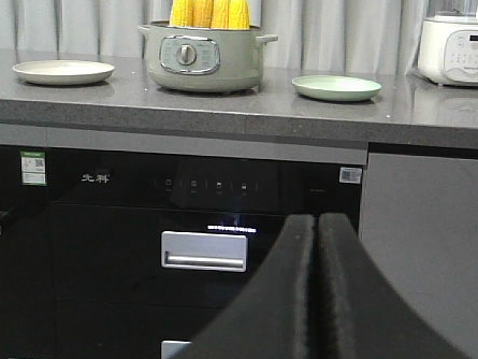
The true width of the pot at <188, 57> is 12 cm.
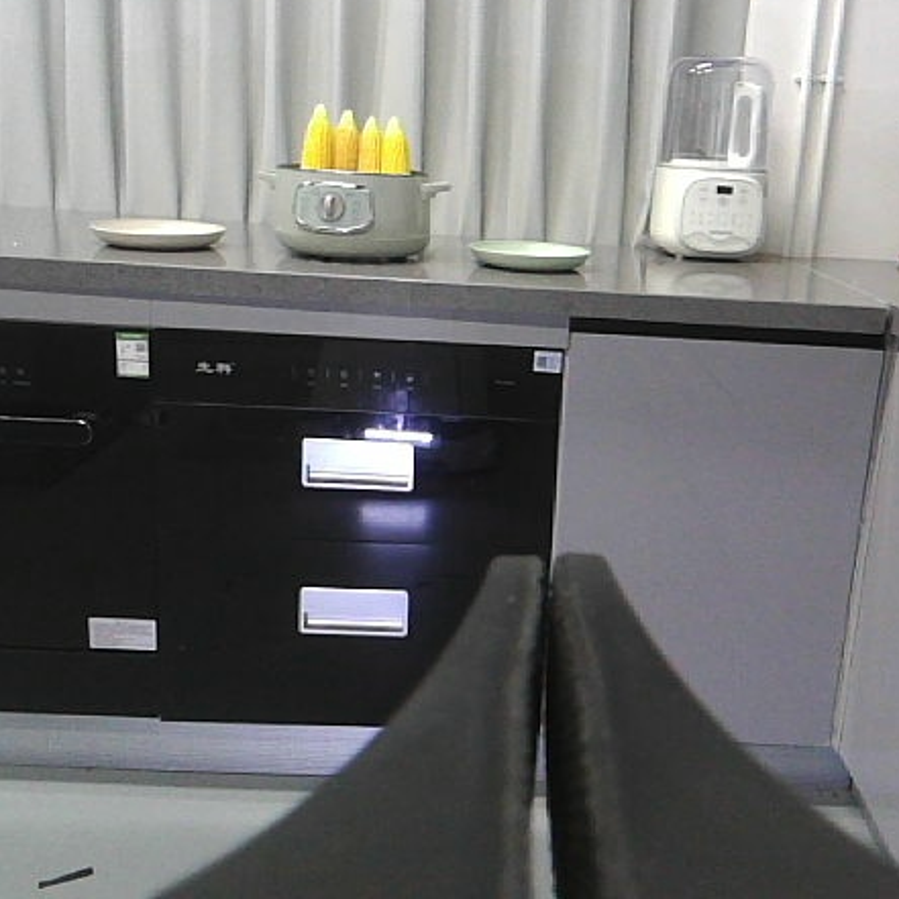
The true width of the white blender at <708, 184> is 21 cm.
